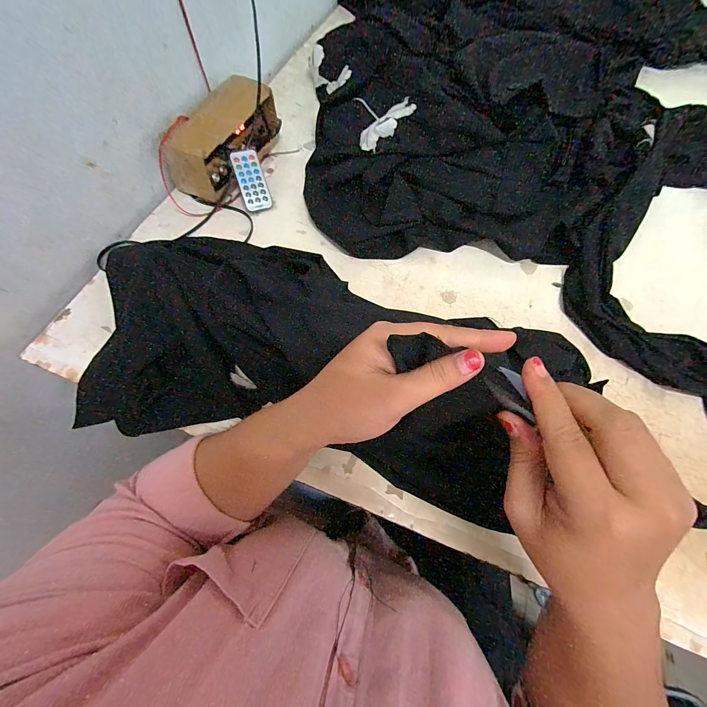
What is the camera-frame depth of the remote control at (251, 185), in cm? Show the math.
Opposite edges: (241, 150), (261, 211)
Actual size across the view ≈ 9.5 cm
Size in pixels = √((261 - 241)² + (211 - 150)²) = 64 px
Focal length ≈ 330 px
Distance from the camera = focal length · actual size / size in pixels = 330 · 9.5 / 64 = 49.0 cm
